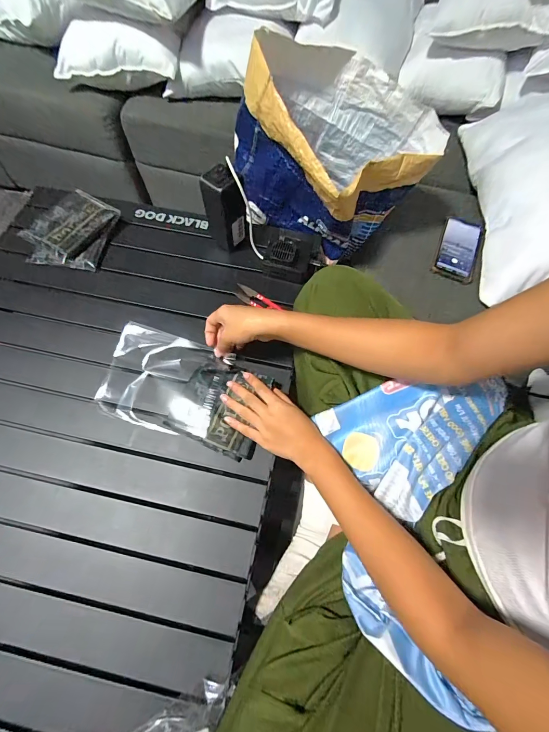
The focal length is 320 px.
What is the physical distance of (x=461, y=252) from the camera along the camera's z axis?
0.65m

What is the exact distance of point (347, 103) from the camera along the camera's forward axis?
0.57 meters

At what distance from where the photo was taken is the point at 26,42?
0.92 meters

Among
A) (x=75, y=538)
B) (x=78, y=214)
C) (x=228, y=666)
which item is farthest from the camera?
(x=78, y=214)

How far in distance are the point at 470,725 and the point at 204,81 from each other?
3.989 feet

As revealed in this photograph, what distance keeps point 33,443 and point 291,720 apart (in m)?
0.44

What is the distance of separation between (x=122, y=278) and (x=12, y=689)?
1.817ft

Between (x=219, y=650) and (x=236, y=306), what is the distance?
0.42 metres

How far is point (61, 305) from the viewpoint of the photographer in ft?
1.77

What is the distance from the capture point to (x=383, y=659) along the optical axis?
31.2 centimetres

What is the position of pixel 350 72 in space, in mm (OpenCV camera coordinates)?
(129, -496, 537)

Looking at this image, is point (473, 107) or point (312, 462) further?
point (473, 107)

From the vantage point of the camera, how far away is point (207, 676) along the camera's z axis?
0.35 metres

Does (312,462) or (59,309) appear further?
(59,309)

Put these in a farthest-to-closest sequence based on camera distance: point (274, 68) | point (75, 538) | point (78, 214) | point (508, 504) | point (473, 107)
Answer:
point (473, 107) → point (78, 214) → point (274, 68) → point (75, 538) → point (508, 504)

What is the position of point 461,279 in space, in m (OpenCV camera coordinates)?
(0.367, -0.169, 0.623)

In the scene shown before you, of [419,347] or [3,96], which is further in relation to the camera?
[3,96]

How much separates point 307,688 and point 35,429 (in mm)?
461

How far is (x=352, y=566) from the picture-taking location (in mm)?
382

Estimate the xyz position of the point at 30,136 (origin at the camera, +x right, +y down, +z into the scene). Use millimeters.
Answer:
(-775, -727, 1008)

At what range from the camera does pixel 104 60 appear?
2.568 feet

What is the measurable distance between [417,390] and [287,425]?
0.18 metres

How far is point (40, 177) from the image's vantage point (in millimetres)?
1156
